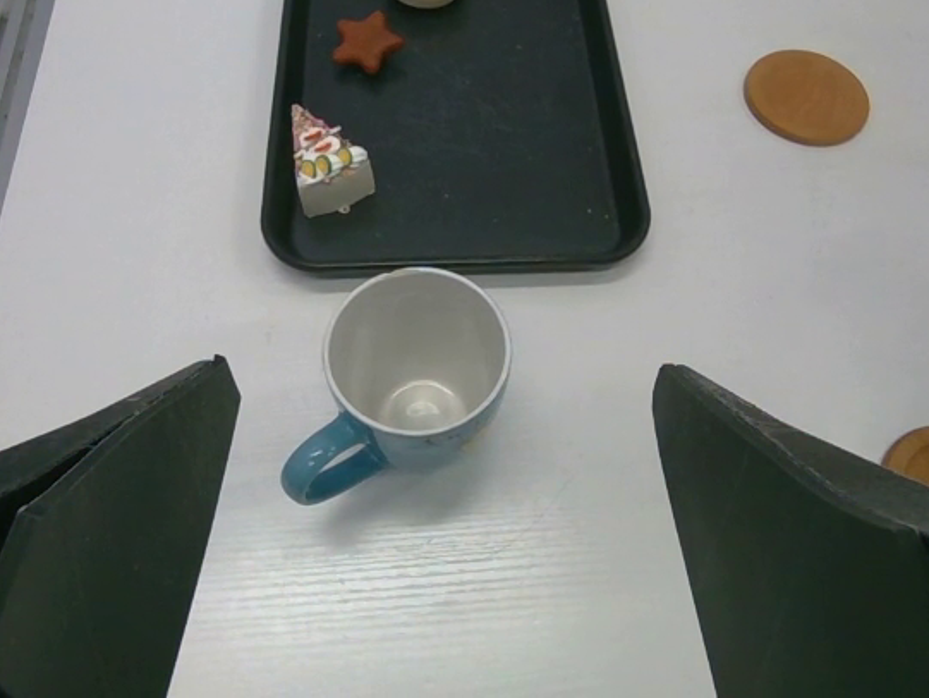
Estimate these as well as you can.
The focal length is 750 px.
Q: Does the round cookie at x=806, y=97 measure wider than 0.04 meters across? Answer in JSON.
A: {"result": true}
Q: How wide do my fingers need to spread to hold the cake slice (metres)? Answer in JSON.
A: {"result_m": 0.043}
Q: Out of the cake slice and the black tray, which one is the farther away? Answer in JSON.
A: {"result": "black tray"}
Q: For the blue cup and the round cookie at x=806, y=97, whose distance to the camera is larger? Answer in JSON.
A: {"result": "round cookie"}
